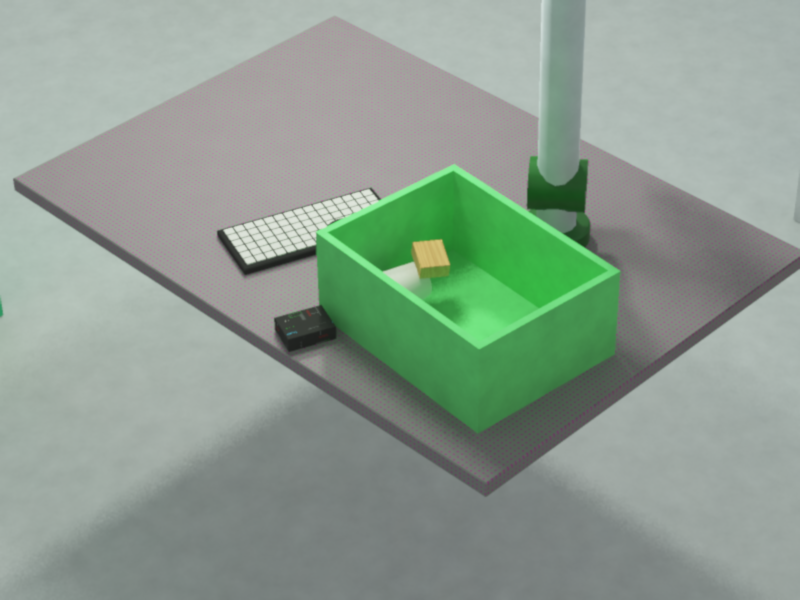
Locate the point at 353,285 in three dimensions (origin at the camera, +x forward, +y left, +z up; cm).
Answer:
(336.1, 7.5, 2.3)

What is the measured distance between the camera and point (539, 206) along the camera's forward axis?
3566 millimetres

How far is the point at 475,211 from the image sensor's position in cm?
352.1

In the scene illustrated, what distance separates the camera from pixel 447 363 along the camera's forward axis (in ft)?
10.602

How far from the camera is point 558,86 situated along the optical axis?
3.383 m

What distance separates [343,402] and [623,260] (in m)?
0.590

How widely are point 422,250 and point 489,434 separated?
0.371 m

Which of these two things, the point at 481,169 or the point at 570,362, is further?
the point at 481,169

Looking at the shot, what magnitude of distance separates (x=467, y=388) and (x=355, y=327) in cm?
28.1

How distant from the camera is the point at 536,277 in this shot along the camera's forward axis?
3.459m

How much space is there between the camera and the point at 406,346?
10.855 feet

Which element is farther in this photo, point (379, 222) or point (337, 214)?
point (337, 214)

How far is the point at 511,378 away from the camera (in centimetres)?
323.6

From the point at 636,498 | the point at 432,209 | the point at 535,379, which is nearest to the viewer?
the point at 535,379

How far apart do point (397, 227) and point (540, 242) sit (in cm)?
25.2

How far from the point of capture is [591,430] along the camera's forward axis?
4.325m

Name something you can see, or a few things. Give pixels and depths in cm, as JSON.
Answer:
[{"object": "block", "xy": [430, 259], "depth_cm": 343.6}]

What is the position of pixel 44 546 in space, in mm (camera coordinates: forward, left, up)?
(4073, 697, -483)
